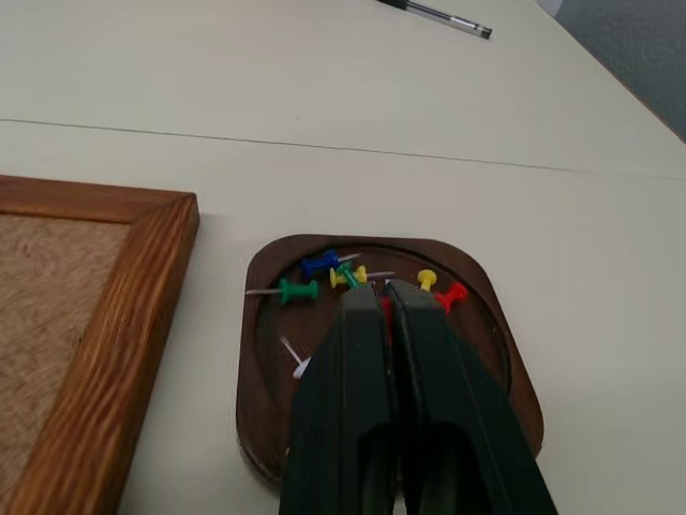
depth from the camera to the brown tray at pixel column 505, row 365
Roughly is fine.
Around 5 in
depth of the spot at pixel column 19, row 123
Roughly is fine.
Around 8 in
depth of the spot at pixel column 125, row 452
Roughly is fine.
Around 4 in
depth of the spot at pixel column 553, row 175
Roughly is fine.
Around 9 in
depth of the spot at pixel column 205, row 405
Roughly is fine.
Around 5 in
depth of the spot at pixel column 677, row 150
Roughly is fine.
Around 11 in
